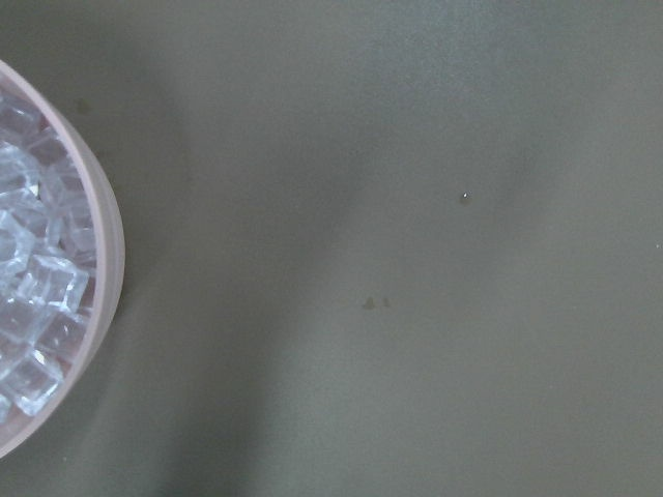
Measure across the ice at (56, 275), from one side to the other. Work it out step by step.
Actual size ≈ 2.3 cm
Edges: (45, 303), (63, 258)
Size in the image = √((63 − 45)² + (303 − 258)²) = 48 px
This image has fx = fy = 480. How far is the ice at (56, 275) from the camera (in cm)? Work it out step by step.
Depth = focal length × actual size ÷ size in the image = 480 × 2.3 ÷ 48 = 23.0 cm
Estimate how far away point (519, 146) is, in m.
0.294
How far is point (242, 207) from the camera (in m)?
0.293
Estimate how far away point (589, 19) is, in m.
0.292
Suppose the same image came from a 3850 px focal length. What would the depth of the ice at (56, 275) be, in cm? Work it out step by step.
Depth = focal length × actual size ÷ size in the image = 3850 × 2.3 ÷ 48 = 184.5 cm
